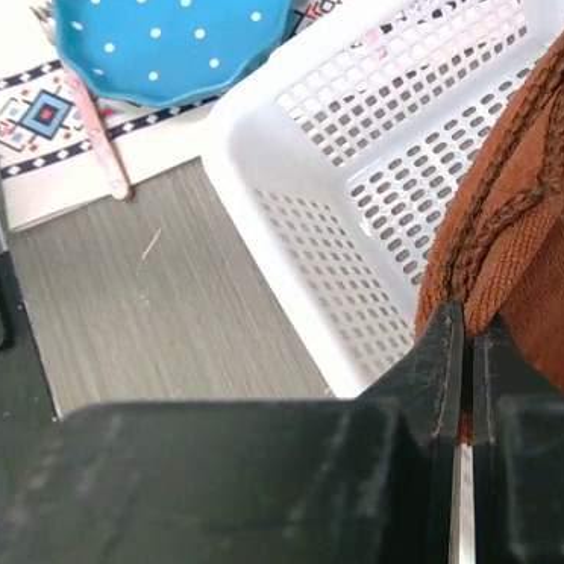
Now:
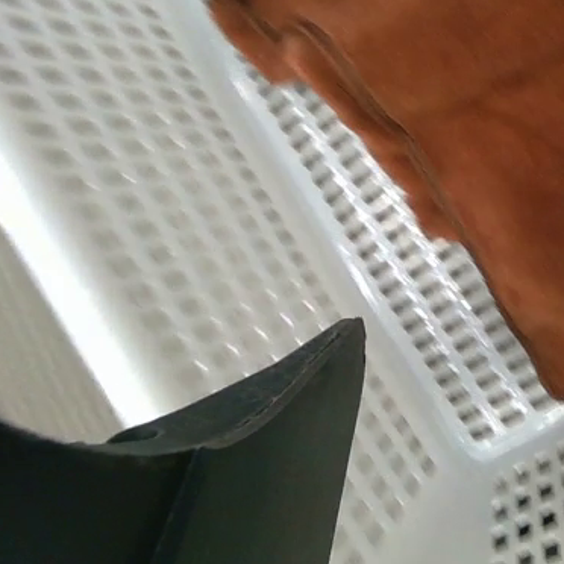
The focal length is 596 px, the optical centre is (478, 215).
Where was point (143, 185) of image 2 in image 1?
[362, 327]
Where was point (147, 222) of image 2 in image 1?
[369, 349]
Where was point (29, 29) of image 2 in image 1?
[295, 232]
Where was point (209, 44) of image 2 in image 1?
[369, 245]
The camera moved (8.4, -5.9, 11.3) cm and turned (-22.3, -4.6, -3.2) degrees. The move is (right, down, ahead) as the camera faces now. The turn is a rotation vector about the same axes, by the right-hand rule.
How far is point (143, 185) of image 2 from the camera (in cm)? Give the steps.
Same point in image 1: (362, 327)
Lens distortion: small
Corrected for the turn = (362, 327) rotated by (22.3, 4.6, 3.2) degrees = (412, 87)
Shift in x = 412 - 143 = 269 px
Pixels from centre = 412 - 478 = -66 px
Depth = (focal length * move right - pixels from centre * move ahead) / shift = (596 * 8.4 - (-66) * 11.3) / 269 = (5006.4 - (-745.8)) / 269 = 5752.2 / 269 = 21.4 cm
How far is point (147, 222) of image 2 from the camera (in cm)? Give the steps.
Same point in image 1: (369, 349)
Lens distortion: small
Corrected for the turn = (369, 349) rotated by (22.3, 4.6, 3.2) degrees = (418, 109)
Shift in x = 418 - 147 = 271 px
Pixels from centre = 418 - 478 = -60 px
Depth = (focal length * move right - pixels from centre * move ahead) / shift = (596 * 8.4 - (-60) * 11.3) / 271 = (5006.4 - (-678)) / 271 = 5684.4 / 271 = 21.0 cm
